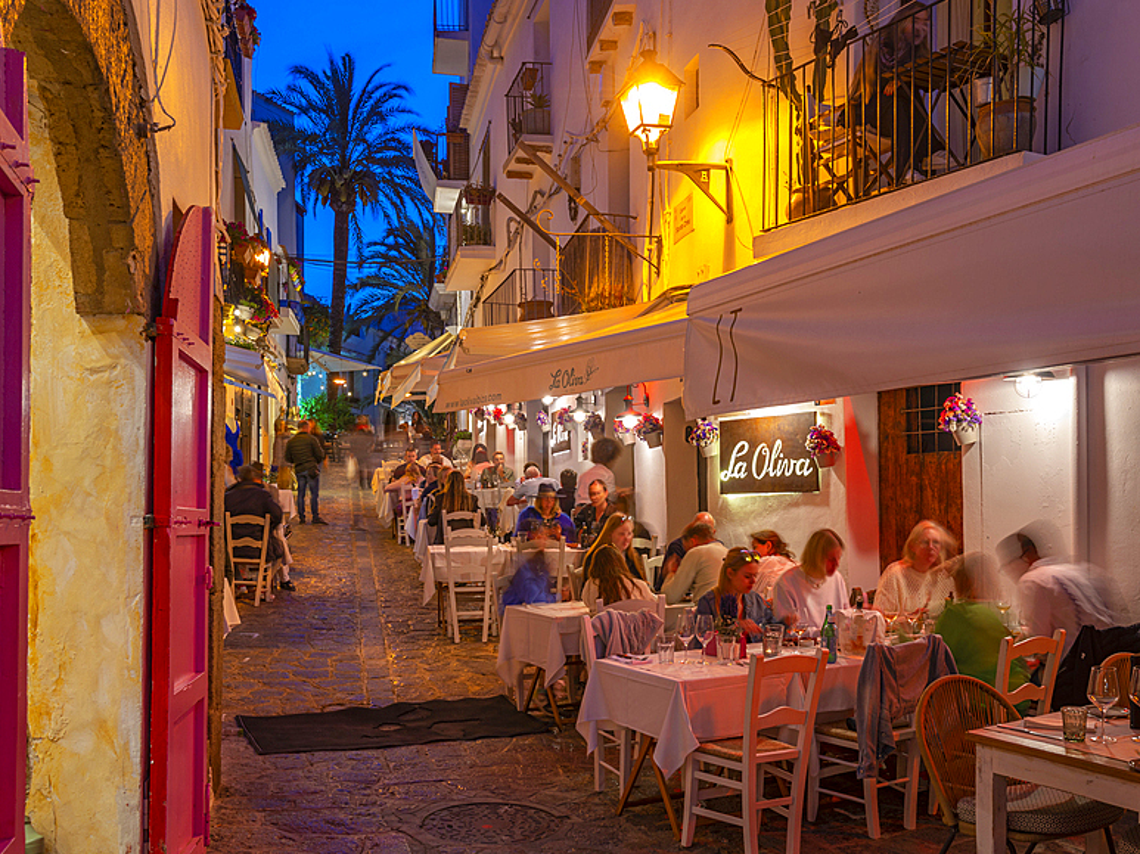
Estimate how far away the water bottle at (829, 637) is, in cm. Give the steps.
Edge pixels: (827, 604), (830, 664)
Actual size: about 36.0 cm
Size in pixels = sqrt((830 - 827)^2 + (664 - 604)^2) = 60 px
Focal length: about 1060 px
Depth = focal length * actual size / size in pixels = 1060 * 36.0 / 60 = 636.0 cm
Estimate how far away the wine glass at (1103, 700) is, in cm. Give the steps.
Edge pixels: (1113, 666), (1099, 741)
Actual size: about 30.1 cm
Size in pixels = sqrt((1113 - 1099)^2 + (741 - 666)^2) = 76 px
Depth = focal length * actual size / size in pixels = 1060 * 30.1 / 76 = 419.8 cm
